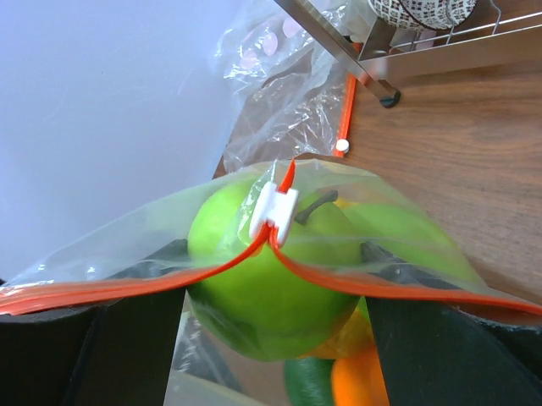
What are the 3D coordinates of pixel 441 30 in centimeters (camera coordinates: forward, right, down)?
(30.2, 15.1, -16.4)

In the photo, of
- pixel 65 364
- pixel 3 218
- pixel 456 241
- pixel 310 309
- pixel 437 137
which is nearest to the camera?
pixel 65 364

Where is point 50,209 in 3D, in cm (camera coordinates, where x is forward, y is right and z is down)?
(56.4, -38.9, 0.2)

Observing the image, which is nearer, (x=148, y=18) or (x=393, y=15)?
(x=393, y=15)

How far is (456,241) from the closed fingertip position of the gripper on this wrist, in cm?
19.7

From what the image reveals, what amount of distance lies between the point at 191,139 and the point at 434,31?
1.555 feet

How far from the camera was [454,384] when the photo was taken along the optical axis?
0.235ft

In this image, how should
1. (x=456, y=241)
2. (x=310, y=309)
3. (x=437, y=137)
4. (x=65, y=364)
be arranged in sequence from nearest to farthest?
1. (x=65, y=364)
2. (x=310, y=309)
3. (x=456, y=241)
4. (x=437, y=137)

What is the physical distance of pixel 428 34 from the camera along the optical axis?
330 millimetres

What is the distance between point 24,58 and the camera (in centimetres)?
49.8

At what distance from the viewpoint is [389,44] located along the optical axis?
33.9 centimetres

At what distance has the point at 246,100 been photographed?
0.623 metres

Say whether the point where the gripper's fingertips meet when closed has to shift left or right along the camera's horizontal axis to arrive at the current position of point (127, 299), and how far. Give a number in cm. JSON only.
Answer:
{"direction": "left", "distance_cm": 3.8}

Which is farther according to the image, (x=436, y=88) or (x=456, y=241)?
(x=436, y=88)

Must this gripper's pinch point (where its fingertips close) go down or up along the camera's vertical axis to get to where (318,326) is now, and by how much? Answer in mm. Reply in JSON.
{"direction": "down", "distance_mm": 26}

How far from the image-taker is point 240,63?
428 millimetres

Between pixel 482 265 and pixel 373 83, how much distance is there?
8.23 inches

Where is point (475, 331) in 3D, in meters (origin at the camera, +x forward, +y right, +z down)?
(0.063, 0.038, 0.024)

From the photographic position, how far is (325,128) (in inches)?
16.63

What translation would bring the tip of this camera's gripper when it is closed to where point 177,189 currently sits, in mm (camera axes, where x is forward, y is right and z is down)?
(522, -201, -57)

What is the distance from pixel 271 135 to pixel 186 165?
0.859 feet

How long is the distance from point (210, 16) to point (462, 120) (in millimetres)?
521

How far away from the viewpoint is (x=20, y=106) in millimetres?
509

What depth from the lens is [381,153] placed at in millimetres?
365

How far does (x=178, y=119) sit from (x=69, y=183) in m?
0.222

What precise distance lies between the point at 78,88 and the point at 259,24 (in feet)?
1.084

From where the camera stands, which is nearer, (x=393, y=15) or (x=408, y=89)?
(x=393, y=15)
